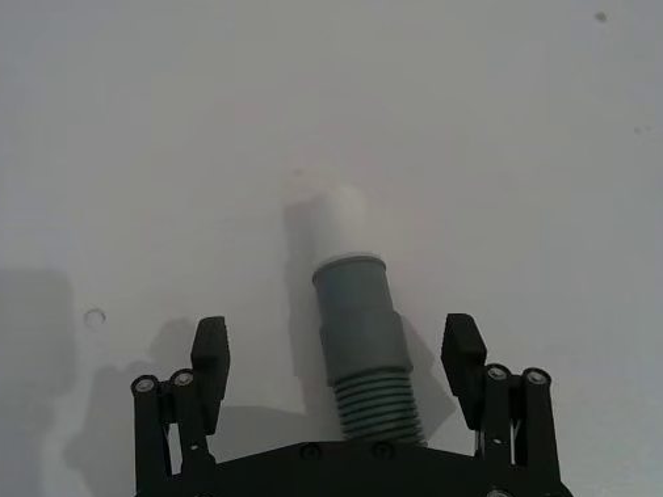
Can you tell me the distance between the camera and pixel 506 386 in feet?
0.470

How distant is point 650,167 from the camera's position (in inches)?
8.70

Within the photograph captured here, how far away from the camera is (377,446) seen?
0.115m

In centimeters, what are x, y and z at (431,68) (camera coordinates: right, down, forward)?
(4.3, -7.7, 22.6)

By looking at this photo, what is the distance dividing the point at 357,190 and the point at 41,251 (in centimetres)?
12.2

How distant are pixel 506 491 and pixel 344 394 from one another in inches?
2.25

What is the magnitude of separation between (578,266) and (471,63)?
98mm

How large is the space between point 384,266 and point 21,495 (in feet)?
0.465

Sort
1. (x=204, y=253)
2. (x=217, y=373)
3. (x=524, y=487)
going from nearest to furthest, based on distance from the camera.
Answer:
1. (x=524, y=487)
2. (x=217, y=373)
3. (x=204, y=253)

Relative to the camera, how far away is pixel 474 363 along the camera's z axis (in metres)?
0.151

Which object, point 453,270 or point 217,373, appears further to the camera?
point 453,270

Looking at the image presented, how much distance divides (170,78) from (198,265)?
0.276ft

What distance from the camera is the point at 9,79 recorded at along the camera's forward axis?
0.217 m

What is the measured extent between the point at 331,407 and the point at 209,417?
0.050m

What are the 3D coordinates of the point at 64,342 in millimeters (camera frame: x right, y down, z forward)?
(-95, 34, 181)

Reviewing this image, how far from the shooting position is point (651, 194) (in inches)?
8.50

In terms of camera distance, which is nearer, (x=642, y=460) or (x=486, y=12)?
(x=642, y=460)

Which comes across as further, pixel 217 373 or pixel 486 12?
pixel 486 12

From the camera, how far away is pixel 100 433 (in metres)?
0.172

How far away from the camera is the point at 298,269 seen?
0.193 m

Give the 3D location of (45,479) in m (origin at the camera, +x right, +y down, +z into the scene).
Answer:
(-0.095, 0.077, 0.166)

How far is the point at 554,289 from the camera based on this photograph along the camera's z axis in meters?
0.194

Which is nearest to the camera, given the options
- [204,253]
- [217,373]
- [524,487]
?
[524,487]
